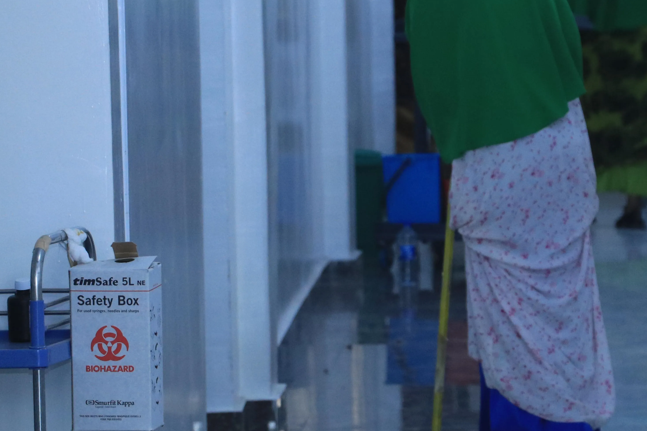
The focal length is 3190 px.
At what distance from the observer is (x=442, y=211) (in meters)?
15.8

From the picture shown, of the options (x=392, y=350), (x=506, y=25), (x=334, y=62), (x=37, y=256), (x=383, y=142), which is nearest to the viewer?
(x=37, y=256)

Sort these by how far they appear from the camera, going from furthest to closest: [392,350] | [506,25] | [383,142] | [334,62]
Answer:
[383,142] → [334,62] → [392,350] → [506,25]

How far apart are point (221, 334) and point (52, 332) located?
10.8 ft

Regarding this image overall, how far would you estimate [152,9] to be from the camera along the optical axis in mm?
7495

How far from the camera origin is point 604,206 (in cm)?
1944

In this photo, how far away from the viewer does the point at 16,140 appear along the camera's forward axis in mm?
6164

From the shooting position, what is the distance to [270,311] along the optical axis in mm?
9973

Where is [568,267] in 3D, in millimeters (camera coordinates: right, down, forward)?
(638, 136, 8294)

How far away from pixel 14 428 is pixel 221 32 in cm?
303

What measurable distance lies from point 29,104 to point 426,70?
231 cm

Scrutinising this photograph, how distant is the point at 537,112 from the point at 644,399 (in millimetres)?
2693

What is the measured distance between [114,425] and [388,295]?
8578 mm

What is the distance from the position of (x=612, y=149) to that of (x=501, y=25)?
361 inches

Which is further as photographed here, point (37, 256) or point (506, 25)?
point (506, 25)

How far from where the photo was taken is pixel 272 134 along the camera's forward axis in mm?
10061

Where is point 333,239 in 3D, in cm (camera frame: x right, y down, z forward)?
(5, 11, 1514)

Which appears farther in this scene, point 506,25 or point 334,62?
point 334,62

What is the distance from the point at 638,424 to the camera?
1001cm

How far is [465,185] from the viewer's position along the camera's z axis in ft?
27.0

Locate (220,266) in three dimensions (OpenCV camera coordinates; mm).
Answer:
(-298, 148, 9259)

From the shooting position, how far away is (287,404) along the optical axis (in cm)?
1068

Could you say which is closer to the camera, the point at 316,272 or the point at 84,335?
the point at 84,335
